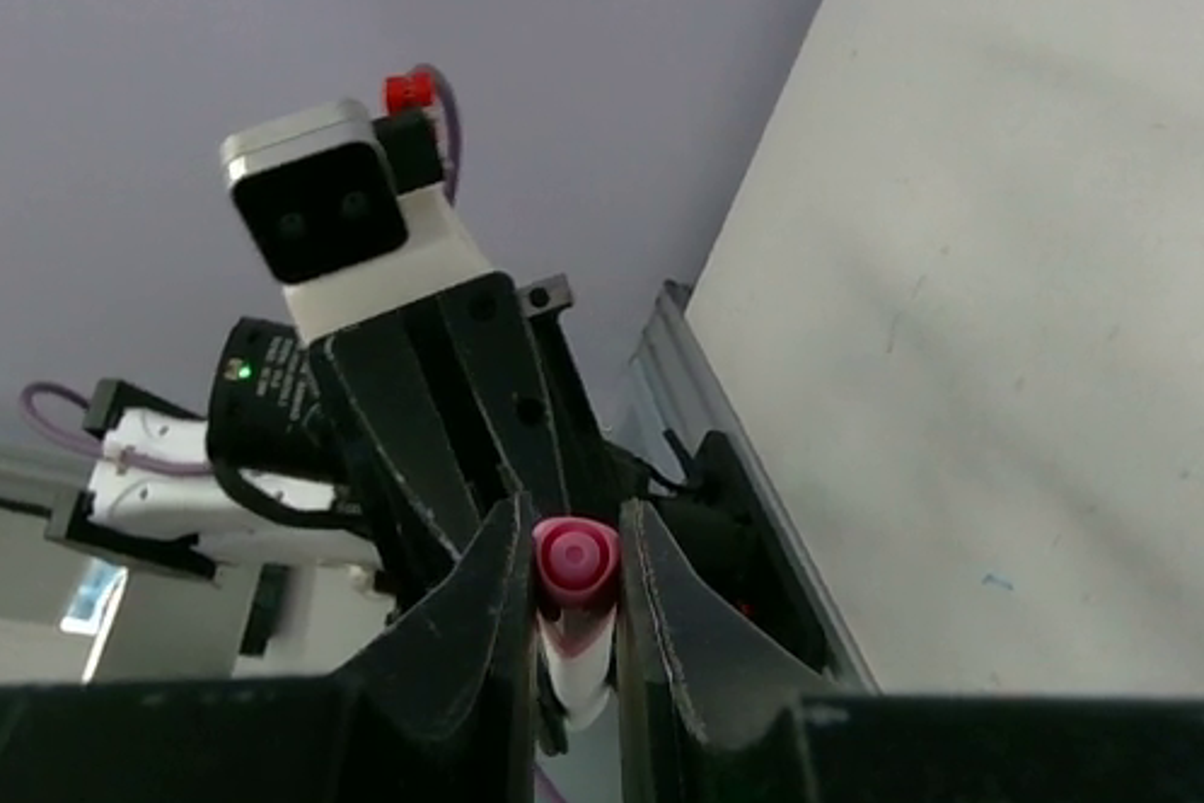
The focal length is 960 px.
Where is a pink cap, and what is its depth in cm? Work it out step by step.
Pixel: (579, 550)
Edges: (576, 518), (576, 605)
Span in pixels = 605 - 518 = 87 px
Real span ≈ 1.1 cm
Depth = focal length * real span / span in pixels = 960 * 1.1 / 87 = 12.1 cm
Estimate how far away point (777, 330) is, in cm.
59.8
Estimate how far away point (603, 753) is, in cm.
65.8
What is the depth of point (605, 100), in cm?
71.0
